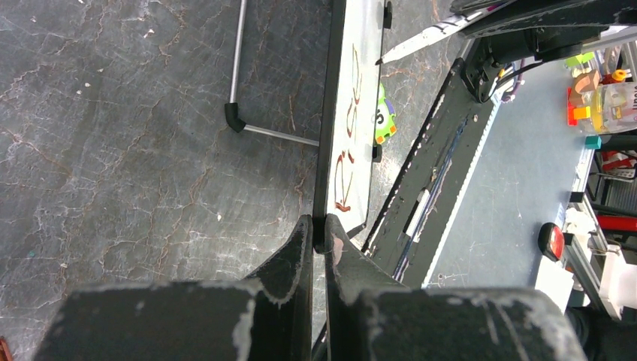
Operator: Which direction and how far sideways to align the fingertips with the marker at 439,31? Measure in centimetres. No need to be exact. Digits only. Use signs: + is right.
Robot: 7
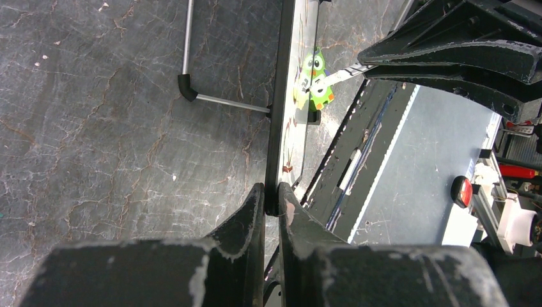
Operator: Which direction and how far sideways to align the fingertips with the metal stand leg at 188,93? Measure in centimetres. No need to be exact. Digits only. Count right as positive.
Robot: -8
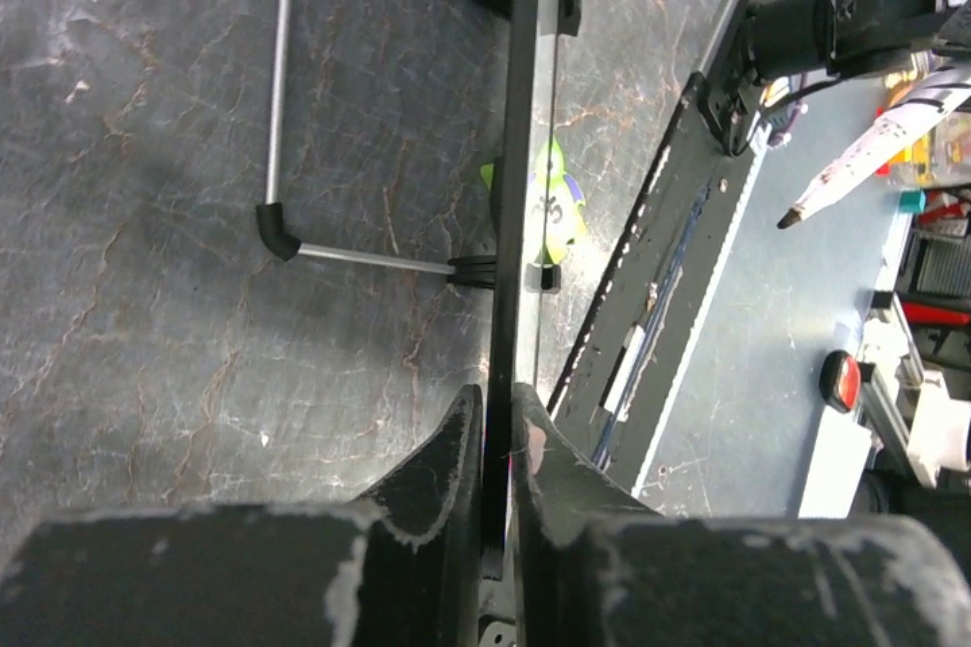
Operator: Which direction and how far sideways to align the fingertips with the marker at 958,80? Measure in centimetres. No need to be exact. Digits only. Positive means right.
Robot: 11
